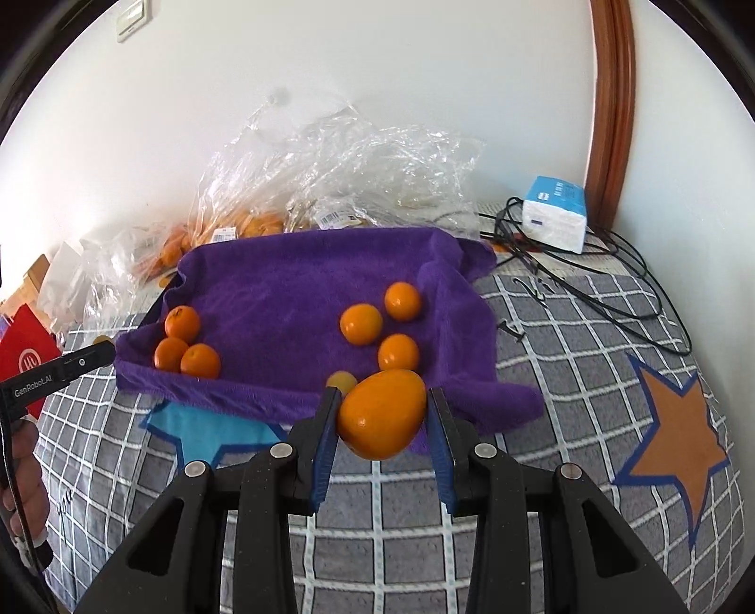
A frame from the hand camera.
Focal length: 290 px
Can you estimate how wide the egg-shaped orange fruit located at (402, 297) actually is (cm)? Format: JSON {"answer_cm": 3.1}
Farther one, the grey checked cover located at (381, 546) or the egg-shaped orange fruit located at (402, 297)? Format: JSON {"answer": "egg-shaped orange fruit"}
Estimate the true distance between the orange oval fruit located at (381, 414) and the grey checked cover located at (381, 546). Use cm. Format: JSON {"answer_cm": 10.9}
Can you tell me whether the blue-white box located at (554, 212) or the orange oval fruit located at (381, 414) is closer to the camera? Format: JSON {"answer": "orange oval fruit"}
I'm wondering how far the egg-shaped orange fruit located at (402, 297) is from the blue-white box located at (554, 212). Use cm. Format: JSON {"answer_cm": 23.6}
